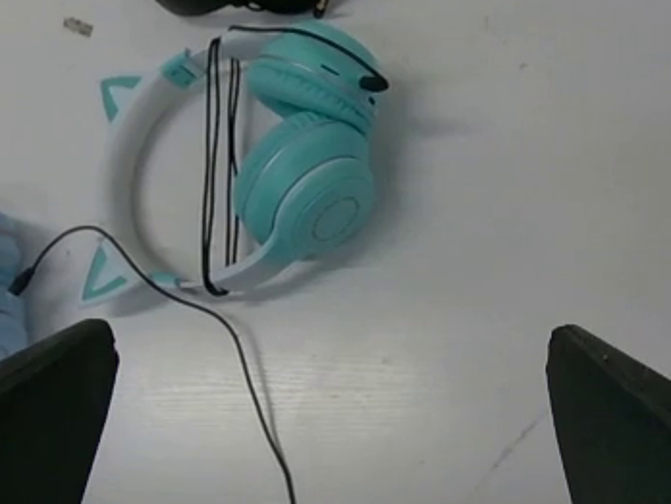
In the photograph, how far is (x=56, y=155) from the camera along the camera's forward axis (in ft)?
1.864

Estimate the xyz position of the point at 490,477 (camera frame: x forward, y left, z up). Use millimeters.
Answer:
(422, -87, -126)

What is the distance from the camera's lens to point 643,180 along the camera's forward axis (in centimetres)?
44.0

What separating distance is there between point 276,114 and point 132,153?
4.13 inches

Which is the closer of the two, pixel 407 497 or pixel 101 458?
pixel 407 497

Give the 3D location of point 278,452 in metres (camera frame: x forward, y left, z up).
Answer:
(0.461, 0.034, -0.121)

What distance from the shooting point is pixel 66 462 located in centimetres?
12.7

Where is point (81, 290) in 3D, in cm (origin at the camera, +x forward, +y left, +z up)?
(53.1, 17.6, -2.7)

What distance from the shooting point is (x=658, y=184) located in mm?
437

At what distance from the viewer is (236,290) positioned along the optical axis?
472 mm

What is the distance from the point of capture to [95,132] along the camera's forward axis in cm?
56.4

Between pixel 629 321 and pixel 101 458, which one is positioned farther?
pixel 101 458

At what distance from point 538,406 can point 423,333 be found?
3.10 inches

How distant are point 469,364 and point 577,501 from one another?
0.314 metres

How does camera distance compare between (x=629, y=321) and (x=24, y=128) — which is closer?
(x=629, y=321)

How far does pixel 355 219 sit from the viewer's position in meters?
0.454

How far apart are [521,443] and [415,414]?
0.204ft

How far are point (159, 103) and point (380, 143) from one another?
0.530 feet

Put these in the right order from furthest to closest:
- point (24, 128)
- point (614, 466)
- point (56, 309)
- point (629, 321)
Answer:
point (24, 128), point (56, 309), point (629, 321), point (614, 466)

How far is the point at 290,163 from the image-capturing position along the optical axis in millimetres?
424

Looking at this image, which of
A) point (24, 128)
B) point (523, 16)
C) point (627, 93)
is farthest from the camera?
point (24, 128)

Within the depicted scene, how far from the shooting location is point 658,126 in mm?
446

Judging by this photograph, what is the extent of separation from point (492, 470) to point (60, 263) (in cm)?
32.7
